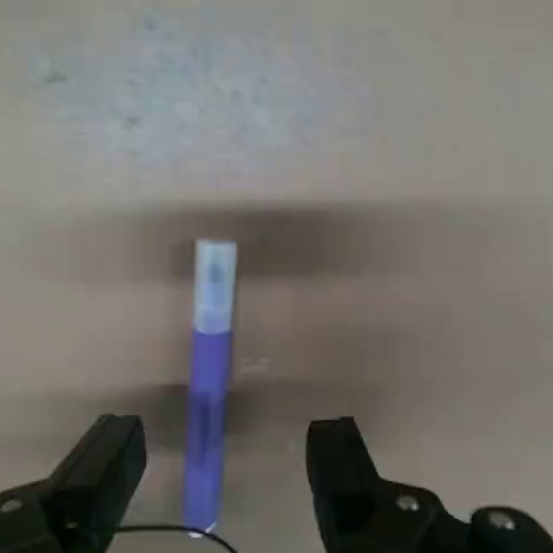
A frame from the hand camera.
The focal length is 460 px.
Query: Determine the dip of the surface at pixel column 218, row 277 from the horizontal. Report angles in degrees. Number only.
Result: 6
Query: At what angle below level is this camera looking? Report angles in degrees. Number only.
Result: 77
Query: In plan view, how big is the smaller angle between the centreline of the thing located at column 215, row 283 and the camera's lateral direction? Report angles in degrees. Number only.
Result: 85
